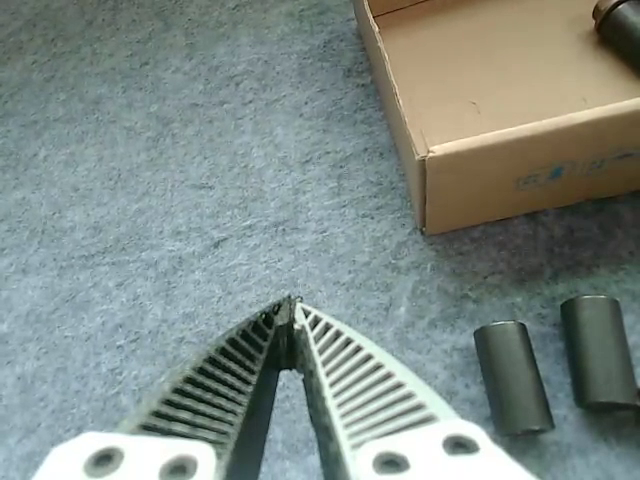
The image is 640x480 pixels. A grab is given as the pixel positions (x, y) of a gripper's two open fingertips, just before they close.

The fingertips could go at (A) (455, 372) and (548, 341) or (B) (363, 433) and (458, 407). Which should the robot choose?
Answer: A

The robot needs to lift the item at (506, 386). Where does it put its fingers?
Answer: [[447, 387], [570, 377]]

